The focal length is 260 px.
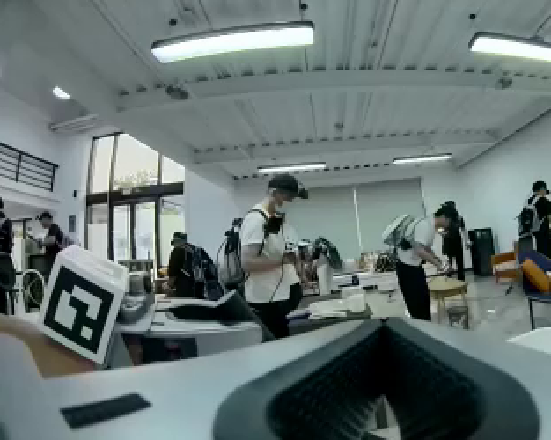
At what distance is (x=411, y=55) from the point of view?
6.397 feet

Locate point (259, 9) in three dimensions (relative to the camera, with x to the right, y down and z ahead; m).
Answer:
(-0.234, -1.462, 1.655)

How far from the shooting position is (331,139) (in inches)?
158.37

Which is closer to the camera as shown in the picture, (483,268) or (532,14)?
(532,14)

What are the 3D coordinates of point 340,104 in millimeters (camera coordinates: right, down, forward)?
(705, -1377, 2959)

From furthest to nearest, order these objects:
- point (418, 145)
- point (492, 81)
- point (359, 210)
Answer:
point (359, 210)
point (418, 145)
point (492, 81)

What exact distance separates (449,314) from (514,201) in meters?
2.886

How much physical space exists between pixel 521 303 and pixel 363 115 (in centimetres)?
322.2

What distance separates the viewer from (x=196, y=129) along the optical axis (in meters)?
3.630

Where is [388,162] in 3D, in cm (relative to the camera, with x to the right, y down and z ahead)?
(198.0, -103.0, 444.5)

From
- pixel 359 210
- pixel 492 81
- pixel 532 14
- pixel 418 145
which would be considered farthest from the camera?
pixel 359 210

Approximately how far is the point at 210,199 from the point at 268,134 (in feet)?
8.140

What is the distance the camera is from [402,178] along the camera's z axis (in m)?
4.522

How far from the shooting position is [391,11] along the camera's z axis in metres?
1.488

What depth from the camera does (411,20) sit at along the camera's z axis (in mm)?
1533

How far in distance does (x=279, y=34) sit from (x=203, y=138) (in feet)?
8.568

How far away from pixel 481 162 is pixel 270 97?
14.230ft

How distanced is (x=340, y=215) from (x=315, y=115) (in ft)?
7.053

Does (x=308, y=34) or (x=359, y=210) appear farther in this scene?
(x=359, y=210)

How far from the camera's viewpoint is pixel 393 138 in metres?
3.786

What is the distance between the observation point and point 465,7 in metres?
1.264

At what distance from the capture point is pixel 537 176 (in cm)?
266.7

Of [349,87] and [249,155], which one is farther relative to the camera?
[249,155]
